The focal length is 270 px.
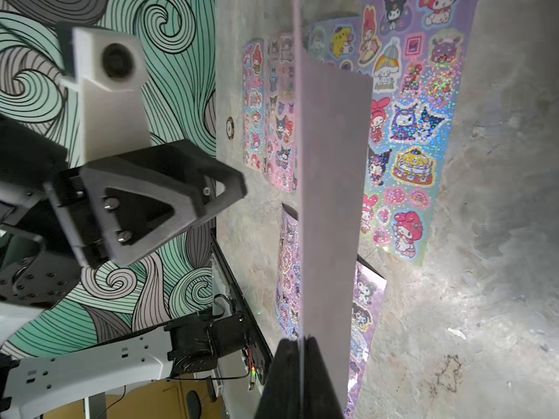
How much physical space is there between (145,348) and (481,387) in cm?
47.3

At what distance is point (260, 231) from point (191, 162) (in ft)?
0.781

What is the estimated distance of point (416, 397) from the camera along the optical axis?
0.200 meters

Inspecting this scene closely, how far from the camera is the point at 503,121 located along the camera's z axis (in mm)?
123

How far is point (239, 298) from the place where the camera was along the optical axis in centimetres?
57.6

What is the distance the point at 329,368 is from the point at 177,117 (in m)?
0.626

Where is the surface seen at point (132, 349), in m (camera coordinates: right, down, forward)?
(-0.239, 0.212, 0.454)

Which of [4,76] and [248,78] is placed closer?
[248,78]

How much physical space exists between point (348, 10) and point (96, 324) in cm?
90.2

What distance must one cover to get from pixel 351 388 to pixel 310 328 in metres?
0.226

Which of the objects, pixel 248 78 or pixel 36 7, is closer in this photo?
pixel 248 78

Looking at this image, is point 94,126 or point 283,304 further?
point 283,304

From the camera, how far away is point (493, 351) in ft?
0.483

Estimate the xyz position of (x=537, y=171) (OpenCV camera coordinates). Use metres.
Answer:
(0.119, -0.016, 0.116)

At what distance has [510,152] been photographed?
0.124m

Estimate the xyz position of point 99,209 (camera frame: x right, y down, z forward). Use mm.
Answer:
(-116, 0, 178)

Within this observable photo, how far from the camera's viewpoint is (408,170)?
173 millimetres

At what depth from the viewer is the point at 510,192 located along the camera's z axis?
0.126 meters

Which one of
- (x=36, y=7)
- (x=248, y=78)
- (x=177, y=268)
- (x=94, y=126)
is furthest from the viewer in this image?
(x=177, y=268)

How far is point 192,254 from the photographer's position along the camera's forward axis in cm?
79.9

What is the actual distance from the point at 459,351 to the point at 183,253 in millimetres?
731

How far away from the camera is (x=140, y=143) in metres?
0.206

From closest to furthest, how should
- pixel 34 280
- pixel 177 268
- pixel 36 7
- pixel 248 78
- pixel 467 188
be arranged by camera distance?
pixel 467 188 < pixel 34 280 < pixel 248 78 < pixel 36 7 < pixel 177 268
